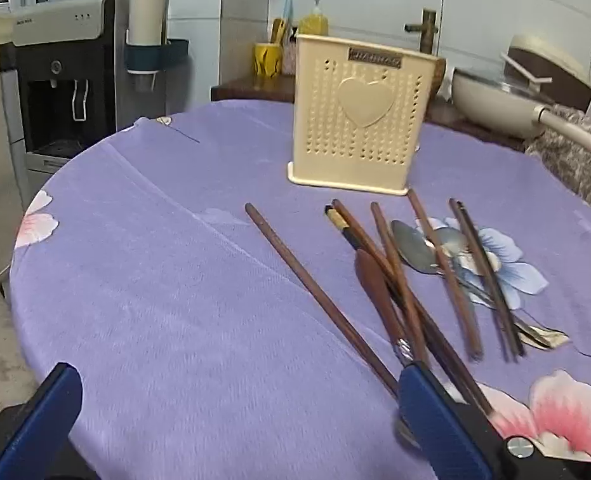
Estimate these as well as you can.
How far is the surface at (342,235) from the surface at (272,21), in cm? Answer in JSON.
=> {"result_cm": 118.3}
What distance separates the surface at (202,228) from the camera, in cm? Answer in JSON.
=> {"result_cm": 31.3}
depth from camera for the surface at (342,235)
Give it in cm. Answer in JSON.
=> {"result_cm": 33.0}
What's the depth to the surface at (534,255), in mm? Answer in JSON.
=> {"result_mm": 335}
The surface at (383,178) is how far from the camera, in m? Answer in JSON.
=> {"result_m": 0.415}
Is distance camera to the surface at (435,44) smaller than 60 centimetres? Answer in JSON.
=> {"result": false}
